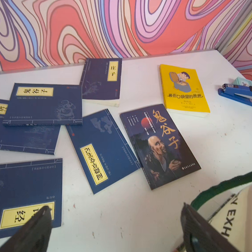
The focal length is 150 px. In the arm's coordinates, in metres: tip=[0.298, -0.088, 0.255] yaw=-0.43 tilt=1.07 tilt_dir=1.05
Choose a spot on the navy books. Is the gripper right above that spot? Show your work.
Navy books: at (99, 147)
Going straight down, the gripper lands at: (94, 230)
Offset right in the image ≈ 0.000 m
Offset up in the image ≈ 0.166 m
Image right, in the arm's axes = (cos(yaw), sin(yaw)) = (cos(-0.43), sin(-0.43)) = (0.909, -0.417)
Image up, in the arm's axes = (-sin(yaw), cos(yaw)) = (0.417, 0.909)
Move = offset right · image right + offset up · image up = 0.000 · (0.909, -0.417) + 0.166 · (0.417, 0.909) = (0.069, 0.151) m
Goal = tip + move = (0.298, -0.088) + (0.069, 0.151) = (0.367, 0.063) m
Distance to move = √(0.069² + 0.151²) = 0.166 m
Lined up (within 0.02 m)? 0.166 ≥ 0.02, so no
